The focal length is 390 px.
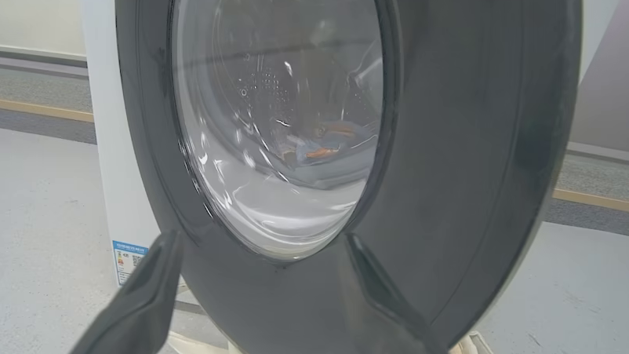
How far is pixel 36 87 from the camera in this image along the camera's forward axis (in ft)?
4.575

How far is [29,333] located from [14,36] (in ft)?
4.679

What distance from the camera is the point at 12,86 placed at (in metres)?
1.379

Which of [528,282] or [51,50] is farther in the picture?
[51,50]

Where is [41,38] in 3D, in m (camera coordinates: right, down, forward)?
(-1.118, -0.572, 1.469)

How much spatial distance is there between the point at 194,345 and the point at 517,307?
763mm

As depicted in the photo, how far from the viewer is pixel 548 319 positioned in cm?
87.6

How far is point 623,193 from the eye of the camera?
120.7cm

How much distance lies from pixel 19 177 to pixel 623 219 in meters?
1.842

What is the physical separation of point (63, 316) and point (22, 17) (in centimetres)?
138.5

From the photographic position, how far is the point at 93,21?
456mm

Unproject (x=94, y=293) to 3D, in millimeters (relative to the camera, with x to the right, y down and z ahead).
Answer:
(-448, 237, 722)

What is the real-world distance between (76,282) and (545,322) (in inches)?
39.98

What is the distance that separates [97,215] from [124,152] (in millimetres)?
513

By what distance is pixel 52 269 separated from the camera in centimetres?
76.0

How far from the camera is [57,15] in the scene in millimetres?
1419

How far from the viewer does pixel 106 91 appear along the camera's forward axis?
1.637 ft

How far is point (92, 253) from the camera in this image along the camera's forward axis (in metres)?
0.825

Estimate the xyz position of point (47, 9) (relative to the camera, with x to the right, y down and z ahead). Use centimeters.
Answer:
(-104.4, -66.4, 141.0)
